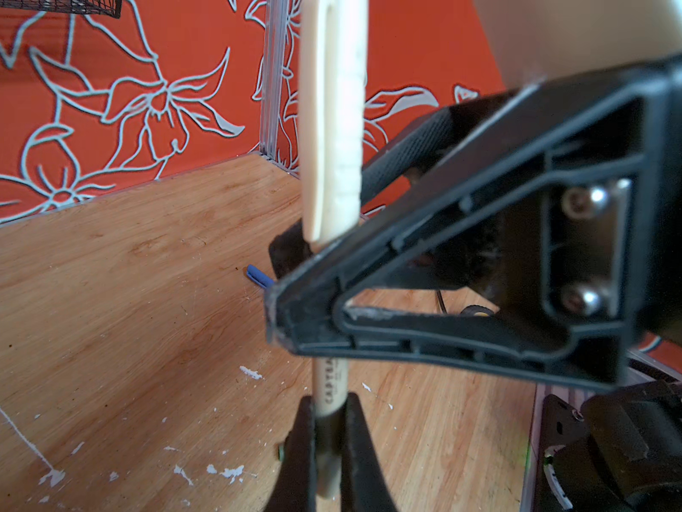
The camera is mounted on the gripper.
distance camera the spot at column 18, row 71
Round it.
35 cm
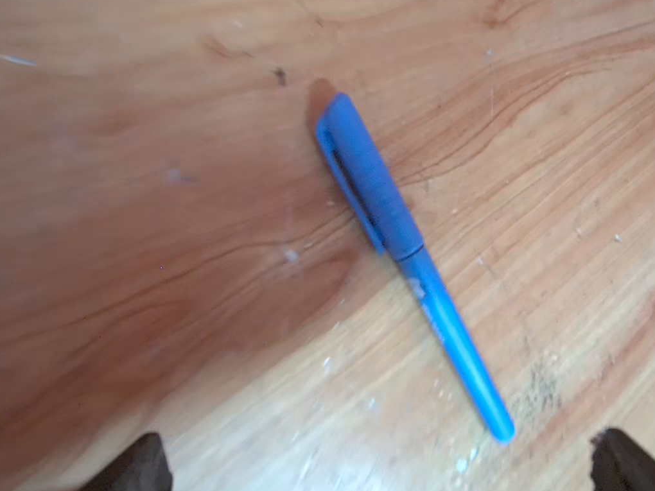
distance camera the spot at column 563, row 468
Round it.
19 cm
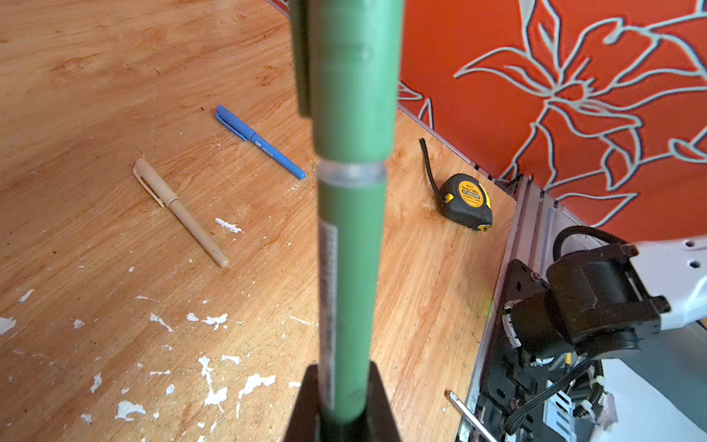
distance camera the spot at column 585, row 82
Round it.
50 cm
